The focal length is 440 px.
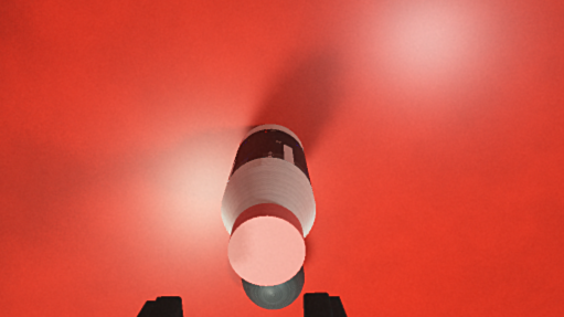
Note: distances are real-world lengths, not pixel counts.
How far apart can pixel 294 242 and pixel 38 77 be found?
0.689 ft

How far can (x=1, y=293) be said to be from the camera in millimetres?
321

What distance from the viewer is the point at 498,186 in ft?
0.989

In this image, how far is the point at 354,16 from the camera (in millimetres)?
269

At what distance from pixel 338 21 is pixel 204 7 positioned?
82 mm

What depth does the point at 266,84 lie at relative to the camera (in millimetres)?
280

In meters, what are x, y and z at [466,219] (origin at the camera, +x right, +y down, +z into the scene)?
(0.130, 0.043, 0.308)

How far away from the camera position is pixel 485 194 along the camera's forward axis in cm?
30.3

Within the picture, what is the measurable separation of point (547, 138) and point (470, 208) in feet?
0.222

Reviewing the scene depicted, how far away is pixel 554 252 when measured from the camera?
0.317 metres

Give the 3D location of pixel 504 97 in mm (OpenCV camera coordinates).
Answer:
(145, -39, 284)

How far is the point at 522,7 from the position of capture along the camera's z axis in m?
0.268

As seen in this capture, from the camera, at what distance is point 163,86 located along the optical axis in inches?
11.00

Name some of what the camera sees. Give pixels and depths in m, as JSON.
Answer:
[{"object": "bottle", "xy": [268, 205], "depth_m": 0.174}]

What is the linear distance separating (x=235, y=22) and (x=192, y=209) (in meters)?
0.128
